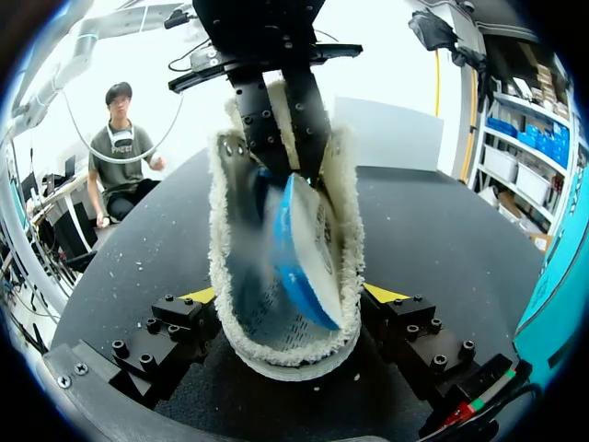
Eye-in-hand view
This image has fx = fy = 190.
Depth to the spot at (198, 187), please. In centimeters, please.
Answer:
29.5 centimeters
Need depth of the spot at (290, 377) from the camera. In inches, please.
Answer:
2.4 inches
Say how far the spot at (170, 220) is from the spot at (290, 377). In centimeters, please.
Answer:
22.3 centimeters
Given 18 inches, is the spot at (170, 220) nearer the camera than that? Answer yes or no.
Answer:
Yes
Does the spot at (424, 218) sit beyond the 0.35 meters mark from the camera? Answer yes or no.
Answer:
No
